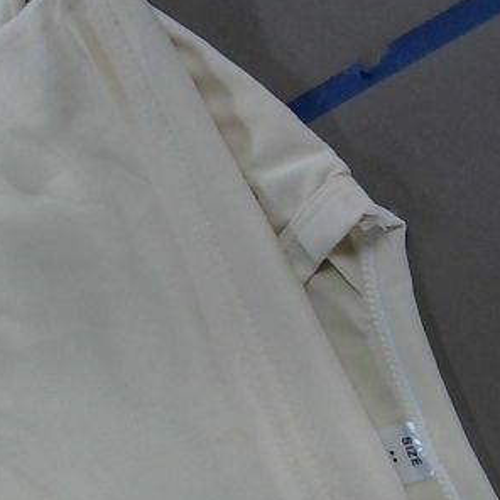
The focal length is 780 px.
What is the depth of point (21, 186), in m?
0.317
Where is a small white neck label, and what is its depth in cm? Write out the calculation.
Position in the image: (399, 438)
Edges: (394, 426), (417, 481)
Size in pixels = sqrt((417 - 394)**2 + (481 - 426)**2) = 60 px
Physical size ~ 1.9 cm
Distance from the camera = focal length * physical size / size in pixels = 780 * 1.9 / 60 = 24.7 cm
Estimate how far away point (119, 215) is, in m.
0.298
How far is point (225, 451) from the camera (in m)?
0.288
